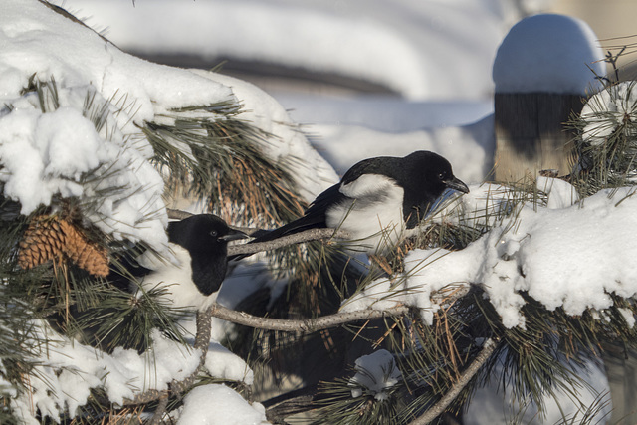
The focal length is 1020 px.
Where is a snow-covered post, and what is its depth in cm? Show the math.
Position in the image: (540, 92)
Endpoints: (519, 179), (562, 16)
Size in pixels = √((562 − 519)² + (179 − 16)²) = 169 px
Real size ≈ 26.5 cm
Distance from the camera = focal length × real size / size in pixels = 1020 × 26.5 / 169 = 159.9 cm
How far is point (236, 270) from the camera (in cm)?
152.6
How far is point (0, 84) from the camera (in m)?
0.890
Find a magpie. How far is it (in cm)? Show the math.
Position in the image: (378, 200)
Endpoints: (237, 256), (452, 174)
Size in pixels = √((452 − 237)² + (256 − 174)²) = 230 px
Real size ≈ 28.8 cm
Distance from the camera = focal length × real size / size in pixels = 1020 × 28.8 / 230 = 127.7 cm
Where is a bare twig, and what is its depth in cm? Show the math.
Position in the image: (304, 323)
Endpoints: (214, 316), (407, 312)
Size in pixels = √((407 − 214)² + (316 − 312)²) = 193 px
Real size ≈ 19.9 cm
Distance from the camera = focal length × real size / size in pixels = 1020 × 19.9 / 193 = 105.2 cm
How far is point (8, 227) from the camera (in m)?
0.874
